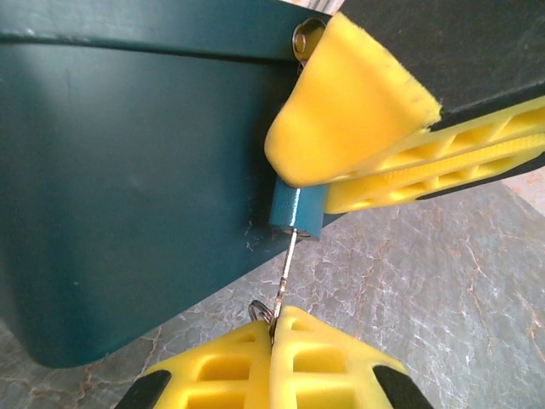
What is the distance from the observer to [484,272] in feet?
1.087

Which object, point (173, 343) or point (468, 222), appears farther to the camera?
point (468, 222)

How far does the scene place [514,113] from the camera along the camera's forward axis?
61 millimetres

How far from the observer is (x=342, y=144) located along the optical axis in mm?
73

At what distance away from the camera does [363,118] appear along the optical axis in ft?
0.228

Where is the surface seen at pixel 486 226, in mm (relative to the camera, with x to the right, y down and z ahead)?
(271, 26, 412)

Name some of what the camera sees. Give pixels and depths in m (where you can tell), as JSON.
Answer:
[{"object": "tiny teal padlock", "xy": [295, 210], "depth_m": 0.084}, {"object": "dark teal tin", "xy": [128, 170], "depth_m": 0.068}, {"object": "thin silvery key", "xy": [288, 260]}]

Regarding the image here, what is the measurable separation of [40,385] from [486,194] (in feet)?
1.828

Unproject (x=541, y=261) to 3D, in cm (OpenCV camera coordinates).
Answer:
(34.3, 7.0, 41.7)

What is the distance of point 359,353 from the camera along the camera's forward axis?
0.068 m

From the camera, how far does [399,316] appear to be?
23.2 cm

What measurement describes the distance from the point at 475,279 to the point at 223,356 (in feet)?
1.045

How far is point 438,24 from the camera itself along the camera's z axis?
6.3 cm

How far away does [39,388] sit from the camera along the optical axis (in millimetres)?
120

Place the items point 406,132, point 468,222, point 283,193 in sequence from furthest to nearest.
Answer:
1. point 468,222
2. point 283,193
3. point 406,132

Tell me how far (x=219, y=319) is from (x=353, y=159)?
12.7 cm

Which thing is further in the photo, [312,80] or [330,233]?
[330,233]
